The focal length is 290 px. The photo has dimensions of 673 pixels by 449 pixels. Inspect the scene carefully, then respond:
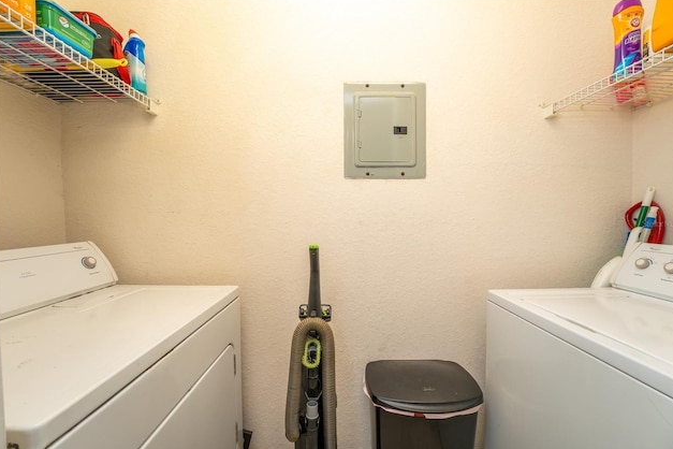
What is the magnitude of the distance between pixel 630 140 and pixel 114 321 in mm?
2051

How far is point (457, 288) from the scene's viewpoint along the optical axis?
1.26 metres

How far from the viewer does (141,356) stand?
0.60 metres

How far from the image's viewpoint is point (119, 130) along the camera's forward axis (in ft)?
4.09

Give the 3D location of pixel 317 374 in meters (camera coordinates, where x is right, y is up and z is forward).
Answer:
(-0.07, -0.54, 1.05)

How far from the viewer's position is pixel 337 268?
126 cm

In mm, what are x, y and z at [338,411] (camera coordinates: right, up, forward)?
(11, -820, 1267)

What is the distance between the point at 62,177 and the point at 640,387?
1989 mm

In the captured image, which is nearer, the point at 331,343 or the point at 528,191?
the point at 331,343

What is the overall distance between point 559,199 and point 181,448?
161 centimetres

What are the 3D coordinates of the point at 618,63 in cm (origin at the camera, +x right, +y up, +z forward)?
(99, 56, 101)

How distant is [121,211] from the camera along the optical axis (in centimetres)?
126

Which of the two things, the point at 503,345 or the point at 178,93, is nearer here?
the point at 503,345

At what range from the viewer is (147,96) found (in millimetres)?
1218

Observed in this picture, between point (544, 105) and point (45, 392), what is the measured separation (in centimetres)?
177

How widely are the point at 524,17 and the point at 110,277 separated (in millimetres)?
2050

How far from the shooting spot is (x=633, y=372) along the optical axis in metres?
0.59

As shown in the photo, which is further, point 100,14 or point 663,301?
point 100,14

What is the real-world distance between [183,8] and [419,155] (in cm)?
118

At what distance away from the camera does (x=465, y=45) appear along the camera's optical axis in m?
1.24

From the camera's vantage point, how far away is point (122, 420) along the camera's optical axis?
21.7 inches
